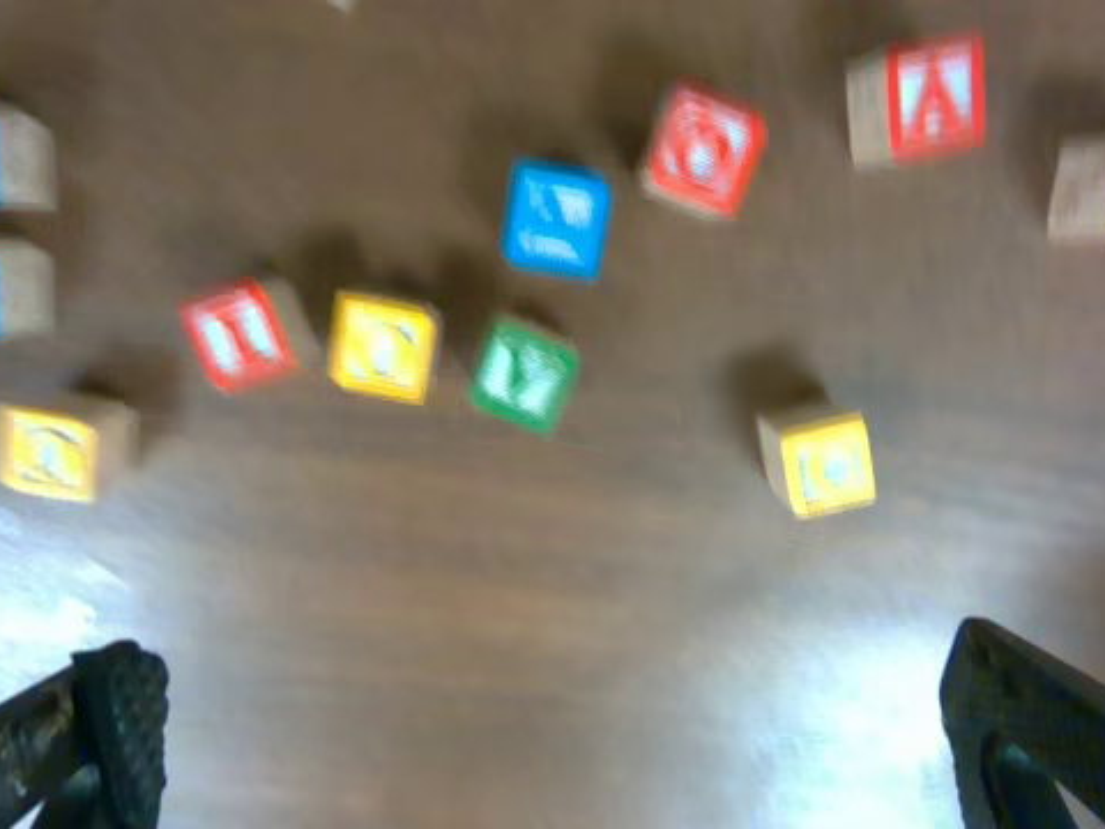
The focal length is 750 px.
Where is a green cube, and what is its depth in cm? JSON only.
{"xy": [532, 360], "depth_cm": 25.8}
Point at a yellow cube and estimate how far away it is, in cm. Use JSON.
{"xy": [383, 337], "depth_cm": 25.6}
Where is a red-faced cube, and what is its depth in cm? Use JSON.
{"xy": [700, 162], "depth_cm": 24.1}
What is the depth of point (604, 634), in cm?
31.6
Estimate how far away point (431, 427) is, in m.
0.295
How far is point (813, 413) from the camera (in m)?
0.283
